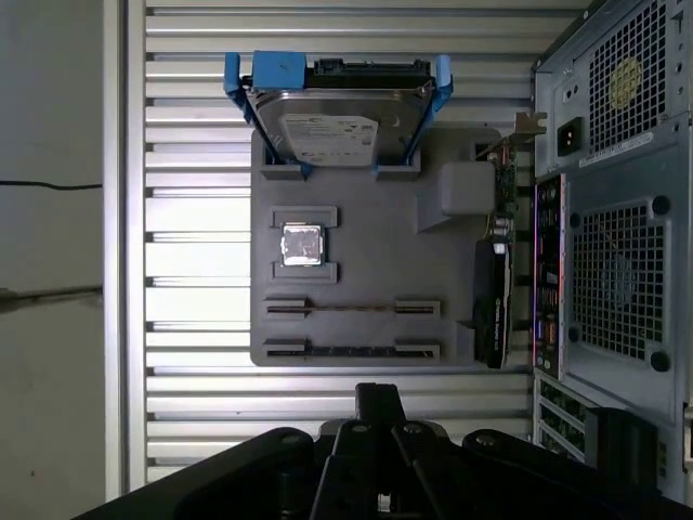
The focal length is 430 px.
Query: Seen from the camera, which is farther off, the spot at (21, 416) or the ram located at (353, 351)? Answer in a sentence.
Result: The spot at (21, 416) is further away.
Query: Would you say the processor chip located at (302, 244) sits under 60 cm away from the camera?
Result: Yep.
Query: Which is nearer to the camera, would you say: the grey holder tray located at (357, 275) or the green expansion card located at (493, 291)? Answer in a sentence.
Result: That's the green expansion card.
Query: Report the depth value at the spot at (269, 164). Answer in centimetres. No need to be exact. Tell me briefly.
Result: Depth: 34 cm.
